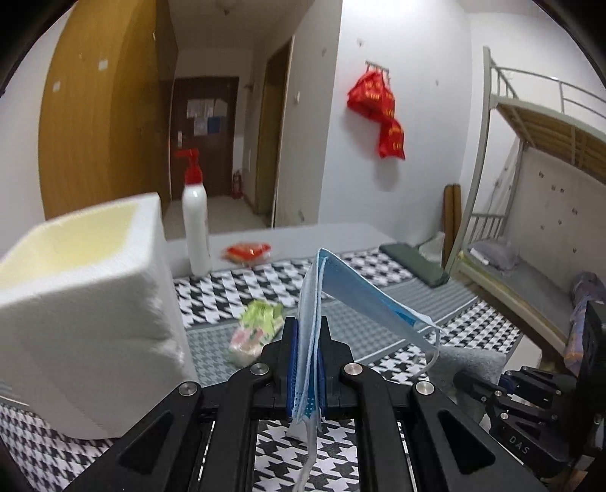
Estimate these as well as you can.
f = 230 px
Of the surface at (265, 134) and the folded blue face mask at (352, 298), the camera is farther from the surface at (265, 134).
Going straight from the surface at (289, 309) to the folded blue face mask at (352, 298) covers 0.190 m.
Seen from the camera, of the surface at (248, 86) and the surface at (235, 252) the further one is the surface at (248, 86).
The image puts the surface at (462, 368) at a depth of 0.153 m.
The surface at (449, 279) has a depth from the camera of 0.425 m.
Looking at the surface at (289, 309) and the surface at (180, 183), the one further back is the surface at (180, 183).
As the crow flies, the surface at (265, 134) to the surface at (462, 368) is 2.794 m.
